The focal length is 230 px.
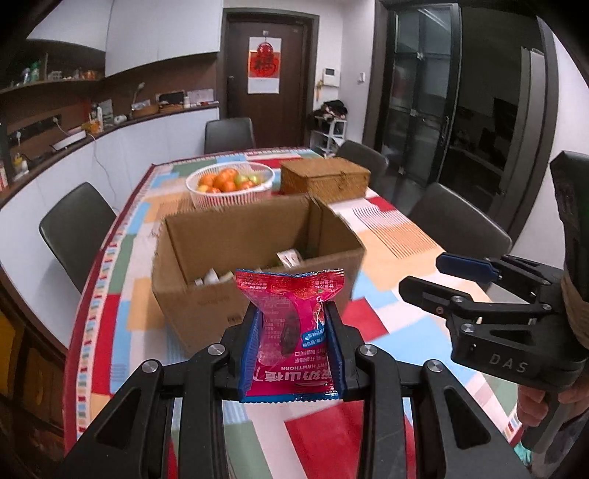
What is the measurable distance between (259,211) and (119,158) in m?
1.790

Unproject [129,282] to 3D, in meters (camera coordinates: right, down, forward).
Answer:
(-0.327, 0.064, 0.368)

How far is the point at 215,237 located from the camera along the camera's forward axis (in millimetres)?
329

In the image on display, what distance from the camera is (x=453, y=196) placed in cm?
58.2

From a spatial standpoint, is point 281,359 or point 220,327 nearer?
point 281,359

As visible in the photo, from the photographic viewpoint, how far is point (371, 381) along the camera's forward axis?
0.061m

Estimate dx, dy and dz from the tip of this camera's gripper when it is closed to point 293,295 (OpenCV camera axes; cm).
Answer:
(0.1, -1.4, -2.4)

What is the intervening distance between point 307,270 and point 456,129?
12.477 ft

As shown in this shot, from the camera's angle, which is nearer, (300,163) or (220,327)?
(220,327)

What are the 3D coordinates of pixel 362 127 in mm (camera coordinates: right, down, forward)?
(646, -1130, 1779)

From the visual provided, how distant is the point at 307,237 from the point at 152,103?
214.0cm

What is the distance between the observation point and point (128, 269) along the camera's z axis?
0.395 metres

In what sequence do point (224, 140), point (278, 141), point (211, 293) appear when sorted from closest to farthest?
point (211, 293) → point (224, 140) → point (278, 141)

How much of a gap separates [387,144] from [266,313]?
205.4cm

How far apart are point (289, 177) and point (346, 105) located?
1880mm

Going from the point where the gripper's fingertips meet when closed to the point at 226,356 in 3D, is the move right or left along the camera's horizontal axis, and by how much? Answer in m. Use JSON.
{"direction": "left", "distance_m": 0.024}

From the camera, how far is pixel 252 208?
0.322m

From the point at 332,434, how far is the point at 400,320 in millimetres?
220

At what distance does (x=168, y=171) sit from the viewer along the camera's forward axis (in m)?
0.867

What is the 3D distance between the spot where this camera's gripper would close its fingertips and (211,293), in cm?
10.3

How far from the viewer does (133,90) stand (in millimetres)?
1281

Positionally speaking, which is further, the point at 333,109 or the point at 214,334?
the point at 333,109

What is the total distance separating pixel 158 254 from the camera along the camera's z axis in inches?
8.76

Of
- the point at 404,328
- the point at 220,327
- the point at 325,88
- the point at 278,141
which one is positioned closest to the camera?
the point at 220,327

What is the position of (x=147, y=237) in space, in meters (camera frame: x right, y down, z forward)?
(-0.358, -0.034, 0.482)

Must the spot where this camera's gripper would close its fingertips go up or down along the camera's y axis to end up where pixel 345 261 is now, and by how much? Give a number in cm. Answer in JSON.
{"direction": "up", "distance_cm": 2.4}

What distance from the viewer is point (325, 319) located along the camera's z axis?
10.2 cm
